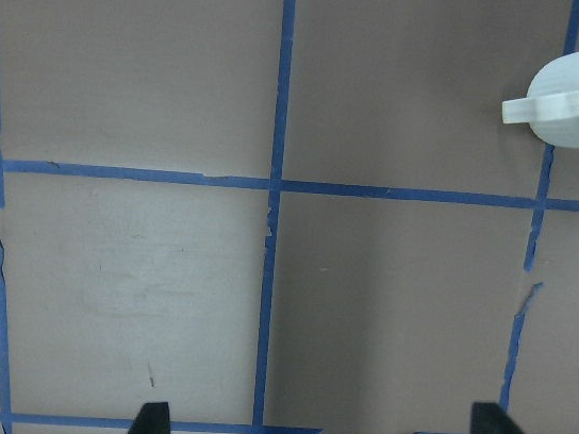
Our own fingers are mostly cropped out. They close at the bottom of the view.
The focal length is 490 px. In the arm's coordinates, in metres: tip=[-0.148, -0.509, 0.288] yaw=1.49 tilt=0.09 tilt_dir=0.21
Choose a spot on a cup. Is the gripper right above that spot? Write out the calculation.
Cup: at (567, 107)
Spot straight below the gripper: (283, 239)
Error right in the image ≈ 0.197 m
Error up in the image ≈ 0.109 m
Image right, in the arm's axes = (cos(yaw), sin(yaw)) = (cos(1.49), sin(1.49)) = (0.081, 0.997)
Image up, in the arm's axes = (-sin(yaw), cos(yaw)) = (-0.997, 0.081)
Move = error right · image right + error up · image up = 0.197 · (0.081, 0.997) + 0.109 · (-0.997, 0.081) = (-0.093, 0.205) m
Target = tip + move = (-0.148, -0.509) + (-0.093, 0.205) = (-0.241, -0.304) m
Distance to move = √((-0.093)² + 0.205²) = 0.225 m
Lined up (within 0.02 m)? 0.225 ≥ 0.02, so no
